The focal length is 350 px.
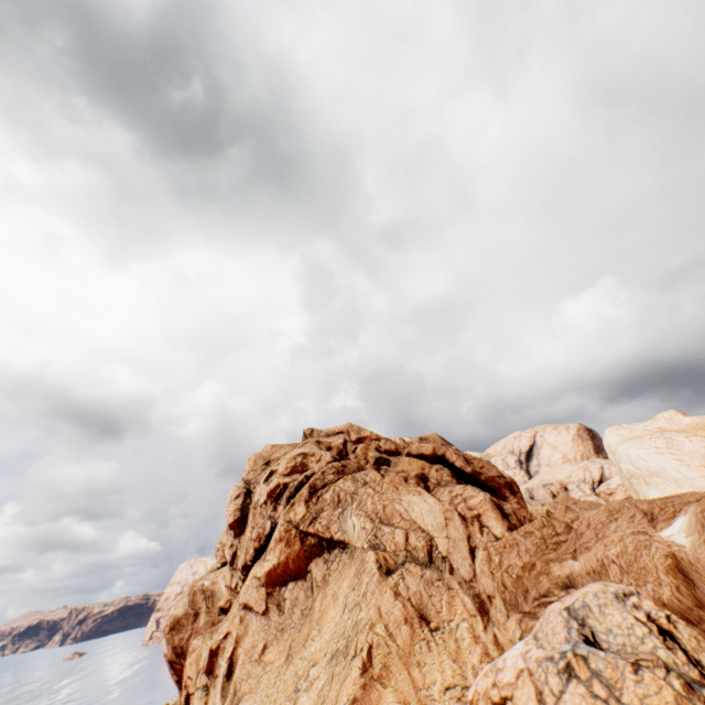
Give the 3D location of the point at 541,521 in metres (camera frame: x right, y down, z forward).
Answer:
(14.83, 13.27, 27.67)

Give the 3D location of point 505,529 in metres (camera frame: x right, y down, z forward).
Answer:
(12.78, 14.81, 29.53)

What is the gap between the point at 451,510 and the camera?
29.0 metres

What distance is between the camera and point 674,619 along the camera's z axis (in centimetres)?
1590

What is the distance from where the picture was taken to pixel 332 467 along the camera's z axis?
32.2 m

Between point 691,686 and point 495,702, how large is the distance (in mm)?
7503

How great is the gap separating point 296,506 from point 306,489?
165cm

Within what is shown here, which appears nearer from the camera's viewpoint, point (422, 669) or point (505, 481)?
point (422, 669)

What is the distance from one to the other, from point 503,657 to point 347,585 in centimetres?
1012

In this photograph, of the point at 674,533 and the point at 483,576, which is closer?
the point at 674,533

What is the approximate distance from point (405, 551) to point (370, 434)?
14218 mm

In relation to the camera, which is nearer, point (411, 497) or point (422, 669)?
point (422, 669)

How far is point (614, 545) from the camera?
19.1 m

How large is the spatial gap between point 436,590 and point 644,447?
21.0 metres

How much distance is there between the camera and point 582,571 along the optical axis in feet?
65.1

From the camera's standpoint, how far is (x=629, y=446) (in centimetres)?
3061

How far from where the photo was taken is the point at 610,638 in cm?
1565

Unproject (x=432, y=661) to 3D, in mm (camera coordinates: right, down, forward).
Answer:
(4443, 17189, 19609)

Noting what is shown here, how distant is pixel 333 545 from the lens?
2661 centimetres

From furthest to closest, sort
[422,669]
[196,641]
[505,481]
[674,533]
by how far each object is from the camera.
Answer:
[505,481], [196,641], [422,669], [674,533]

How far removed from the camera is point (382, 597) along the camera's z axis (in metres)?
22.0

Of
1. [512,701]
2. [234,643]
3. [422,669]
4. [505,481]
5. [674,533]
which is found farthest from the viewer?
[505,481]

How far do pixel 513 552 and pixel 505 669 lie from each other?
974 centimetres
